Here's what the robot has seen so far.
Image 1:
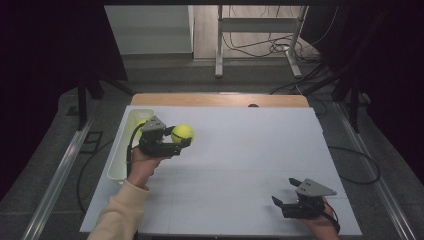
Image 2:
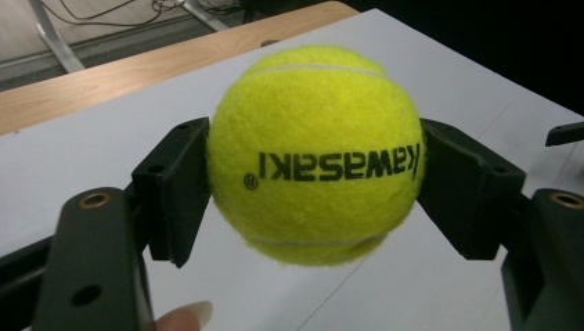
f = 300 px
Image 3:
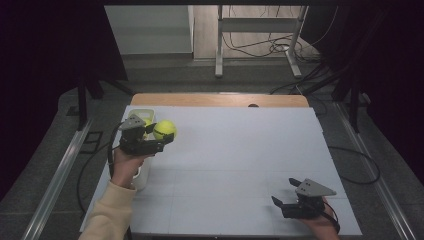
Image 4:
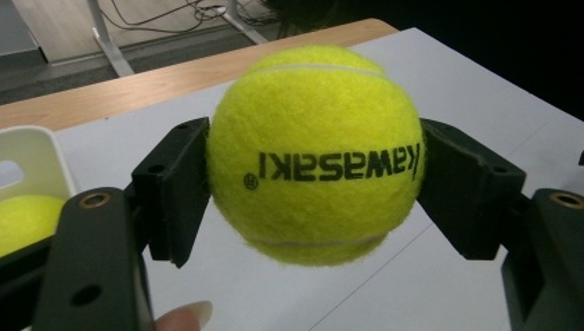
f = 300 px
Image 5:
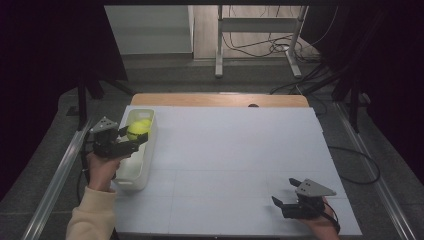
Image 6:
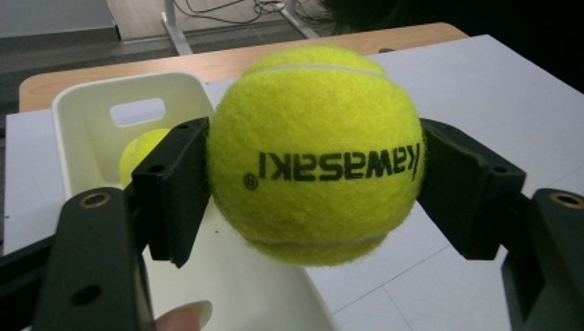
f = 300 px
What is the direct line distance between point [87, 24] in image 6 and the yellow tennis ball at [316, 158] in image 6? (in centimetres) 190.9 cm
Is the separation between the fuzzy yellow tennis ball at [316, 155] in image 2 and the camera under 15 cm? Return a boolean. true
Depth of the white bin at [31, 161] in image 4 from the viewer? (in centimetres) 20.5 cm
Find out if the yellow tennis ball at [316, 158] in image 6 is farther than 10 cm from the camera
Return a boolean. false
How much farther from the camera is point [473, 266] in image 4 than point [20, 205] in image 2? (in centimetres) 4.2 cm
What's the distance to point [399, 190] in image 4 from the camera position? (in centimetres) 7.1 cm
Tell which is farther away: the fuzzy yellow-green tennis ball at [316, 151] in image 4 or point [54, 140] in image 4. point [54, 140] in image 4
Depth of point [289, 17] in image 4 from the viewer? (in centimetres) 195.3 cm
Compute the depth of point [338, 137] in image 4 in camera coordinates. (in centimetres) 6.3 cm
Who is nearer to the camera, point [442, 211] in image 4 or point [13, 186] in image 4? point [442, 211] in image 4
